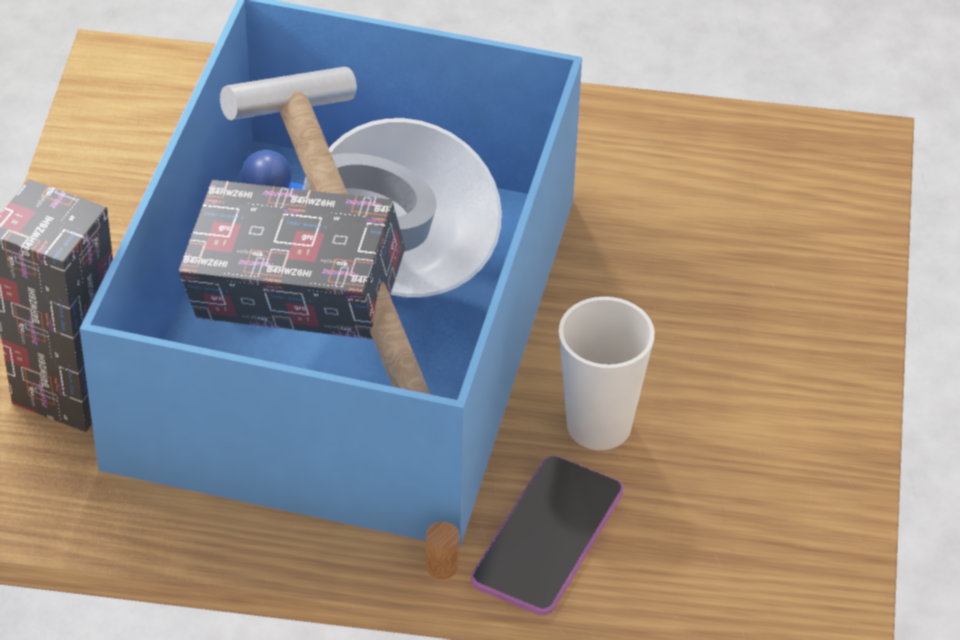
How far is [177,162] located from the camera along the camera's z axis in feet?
7.27

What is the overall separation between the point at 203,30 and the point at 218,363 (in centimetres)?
197.4

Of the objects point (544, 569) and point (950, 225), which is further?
point (950, 225)

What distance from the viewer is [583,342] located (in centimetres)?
219.5

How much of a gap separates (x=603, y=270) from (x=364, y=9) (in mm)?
1724

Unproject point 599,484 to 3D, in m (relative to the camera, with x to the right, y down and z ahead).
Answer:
(0.096, 0.132, 2.179)

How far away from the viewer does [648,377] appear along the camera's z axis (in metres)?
2.27

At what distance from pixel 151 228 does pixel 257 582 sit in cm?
29.8

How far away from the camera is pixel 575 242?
7.780 ft

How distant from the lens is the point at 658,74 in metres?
3.92

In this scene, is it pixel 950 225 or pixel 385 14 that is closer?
pixel 950 225

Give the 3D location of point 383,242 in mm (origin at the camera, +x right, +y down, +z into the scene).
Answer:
(-74, -60, 2102)

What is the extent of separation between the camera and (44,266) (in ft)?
6.83

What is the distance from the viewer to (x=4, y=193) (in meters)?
3.73

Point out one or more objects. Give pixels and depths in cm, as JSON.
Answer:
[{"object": "phone", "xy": [547, 535], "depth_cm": 214.3}, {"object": "hammer", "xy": [325, 179], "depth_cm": 213.0}]

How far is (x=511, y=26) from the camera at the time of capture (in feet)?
13.06

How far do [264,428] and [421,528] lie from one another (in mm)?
150

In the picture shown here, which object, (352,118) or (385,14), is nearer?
(352,118)
